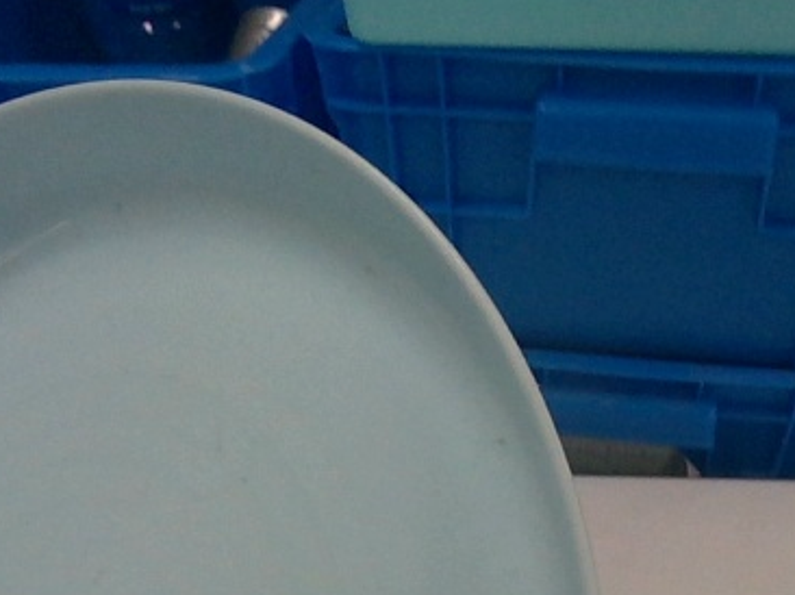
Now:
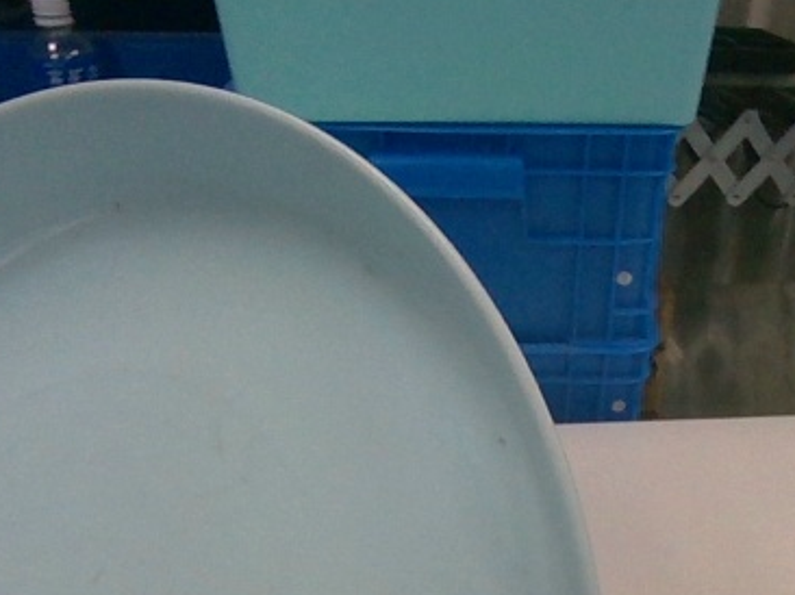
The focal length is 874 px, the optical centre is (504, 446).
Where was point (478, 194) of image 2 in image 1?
[704, 167]
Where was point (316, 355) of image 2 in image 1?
moved
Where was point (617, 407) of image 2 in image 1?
out of view
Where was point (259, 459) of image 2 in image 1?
moved
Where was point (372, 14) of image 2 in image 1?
out of view
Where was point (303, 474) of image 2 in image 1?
moved
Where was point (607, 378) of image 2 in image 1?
out of view
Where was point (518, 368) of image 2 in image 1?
moved
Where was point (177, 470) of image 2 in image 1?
moved
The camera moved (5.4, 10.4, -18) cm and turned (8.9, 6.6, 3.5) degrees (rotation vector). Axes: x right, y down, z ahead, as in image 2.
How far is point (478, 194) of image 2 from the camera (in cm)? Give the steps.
In image 1: (704, 167)
Lens distortion: small
Without the rotation = (704, 167) rotated by (-8.9, -6.6, -3.5) degrees = (583, 306)
Disparity in y = 306 - 194 = 112 px
Pixels from centre = 306 - 446 = -140 px
Depth = (focal length * move down - pixels from centre * move ahead) / disparity = (874 * 10.4 - (-140) * (-18)) / 112 = (9089.6 - 2520) / 112 = 6569.6 / 112 = 58.7 cm
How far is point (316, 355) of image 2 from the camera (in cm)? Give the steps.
In image 1: it moved, so can't triangulate
Estimated depth ≈ 12.8 cm
